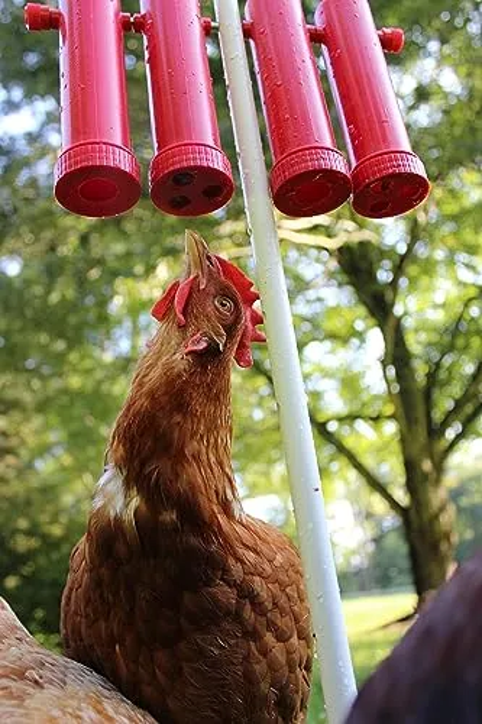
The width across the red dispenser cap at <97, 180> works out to fifty-five millimetres.
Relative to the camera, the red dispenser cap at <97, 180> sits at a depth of nine hundred seven millimetres.
